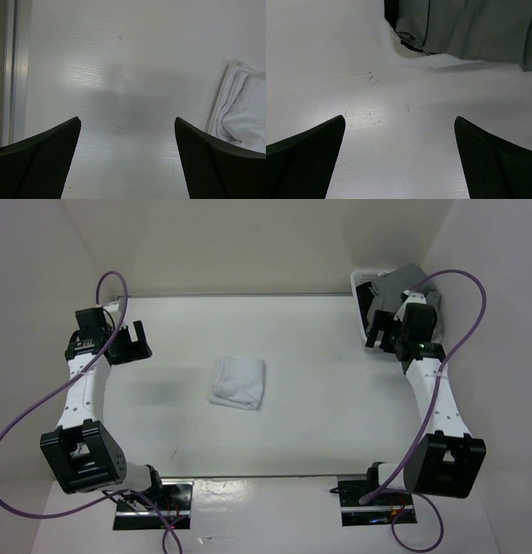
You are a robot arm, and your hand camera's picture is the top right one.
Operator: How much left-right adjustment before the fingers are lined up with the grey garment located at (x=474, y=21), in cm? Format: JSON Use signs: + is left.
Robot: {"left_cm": -9.4}
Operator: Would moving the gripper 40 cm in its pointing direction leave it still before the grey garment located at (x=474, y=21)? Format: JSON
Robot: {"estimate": false}
